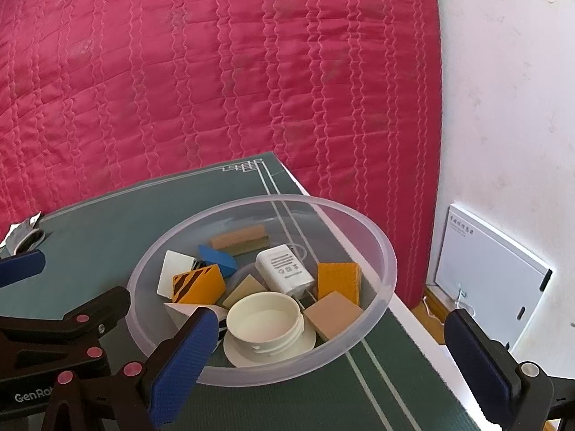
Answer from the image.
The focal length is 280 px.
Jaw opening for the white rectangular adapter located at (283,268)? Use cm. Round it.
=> roughly 3 centimeters
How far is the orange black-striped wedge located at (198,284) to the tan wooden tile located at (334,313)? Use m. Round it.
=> Straight line: 0.11 meters.
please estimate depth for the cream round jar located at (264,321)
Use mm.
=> It's about 176 millimeters away.
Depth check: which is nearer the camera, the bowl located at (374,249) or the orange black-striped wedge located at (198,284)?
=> The orange black-striped wedge is closest.
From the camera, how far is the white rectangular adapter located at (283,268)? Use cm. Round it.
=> Estimated at 21 centimeters.
